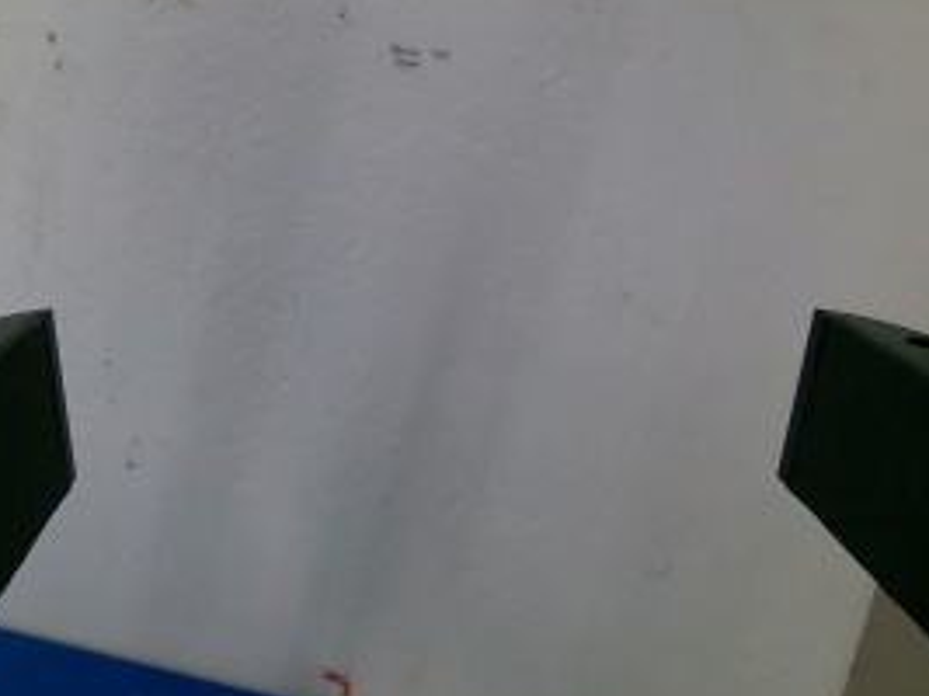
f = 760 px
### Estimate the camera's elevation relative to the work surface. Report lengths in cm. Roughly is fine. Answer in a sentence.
The camera is 22 centimeters above the work surface.

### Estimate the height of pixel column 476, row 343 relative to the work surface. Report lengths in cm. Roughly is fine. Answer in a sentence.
Relative to the work surface, the height of pixel column 476, row 343 is 0 centimeters.

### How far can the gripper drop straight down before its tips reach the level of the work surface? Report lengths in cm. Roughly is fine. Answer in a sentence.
The fingertips are 11 centimeters off the work surface.

